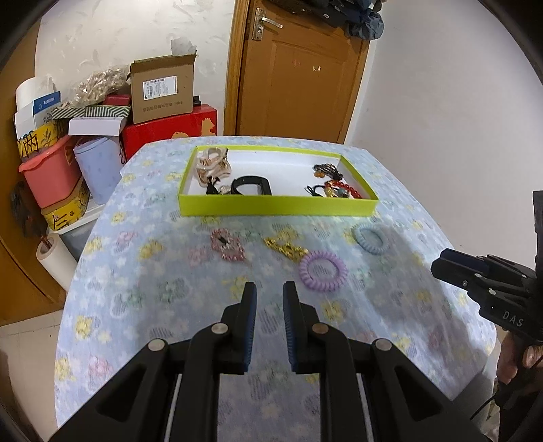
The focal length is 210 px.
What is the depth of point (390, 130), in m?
1.08
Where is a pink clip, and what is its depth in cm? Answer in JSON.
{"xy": [227, 245], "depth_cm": 22.4}
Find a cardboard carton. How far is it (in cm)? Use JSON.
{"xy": [161, 90], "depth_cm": 55.6}
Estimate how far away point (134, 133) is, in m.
0.59
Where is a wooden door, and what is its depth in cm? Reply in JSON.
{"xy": [299, 68], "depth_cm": 83.7}
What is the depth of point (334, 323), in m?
0.17
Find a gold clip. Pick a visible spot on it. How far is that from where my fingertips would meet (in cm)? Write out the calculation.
Where the fingertips would meet: pixel (268, 288), depth ≈ 13.1 cm
Gold clip: pixel (287, 248), depth ≈ 23.2 cm
Ahead = object depth - fingertip depth = 23.2 - 13.1 = 10.1 cm
Right of the fingertips ≈ 2.1 cm
Down from the fingertips ≈ -1.8 cm
Total distance = sqrt(ahead^2 + right^2 + down^2) = sqrt(10.1^2 + 2.1^2 + (-1.8)^2) = 10.5 cm
